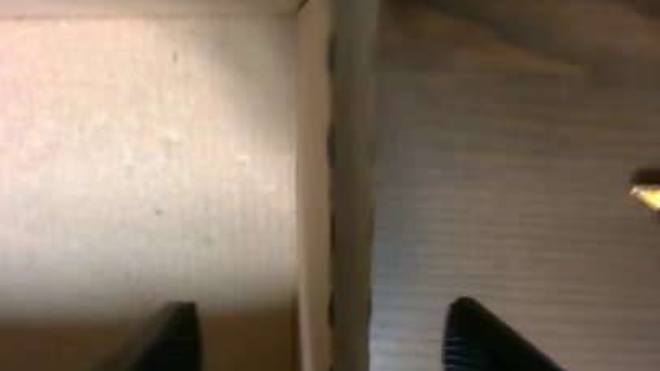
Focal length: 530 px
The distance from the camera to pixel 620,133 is 6.7 in.
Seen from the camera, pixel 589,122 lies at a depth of 6.6 in.
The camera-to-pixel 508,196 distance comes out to 6.8 in.
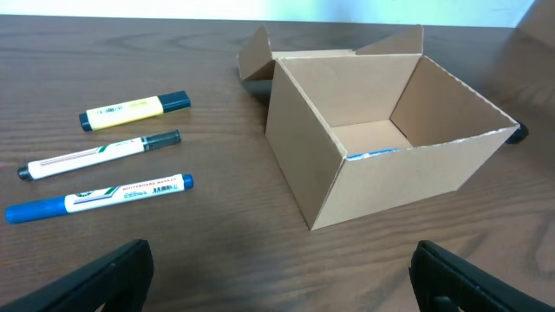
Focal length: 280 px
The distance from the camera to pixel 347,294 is 8.8 in.
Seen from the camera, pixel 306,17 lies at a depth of 24.4 in.
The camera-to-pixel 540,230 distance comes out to 11.8 in.
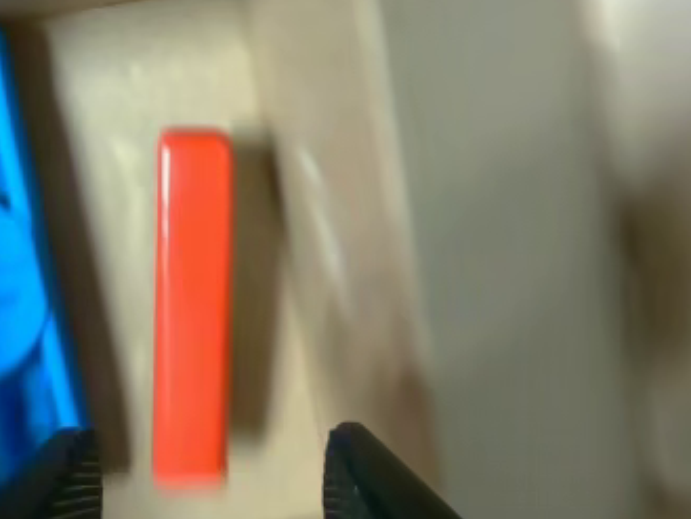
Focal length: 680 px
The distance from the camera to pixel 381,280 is 5.4 in.
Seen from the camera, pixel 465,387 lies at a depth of 5.7 in.
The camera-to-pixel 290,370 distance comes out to 9.1 in.
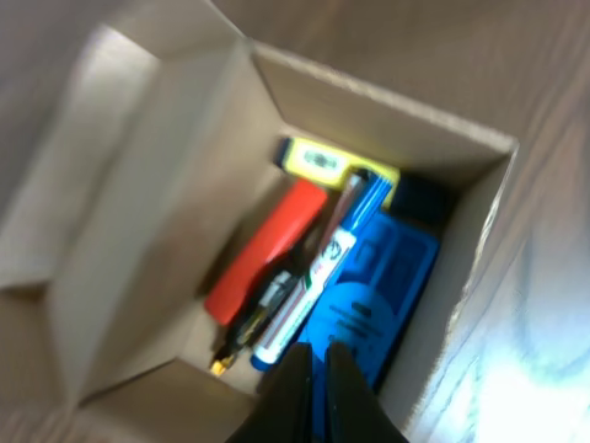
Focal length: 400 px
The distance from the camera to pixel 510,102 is 10.6 in.
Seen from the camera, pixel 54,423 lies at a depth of 11.3 in.
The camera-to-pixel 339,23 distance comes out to 11.6 in.
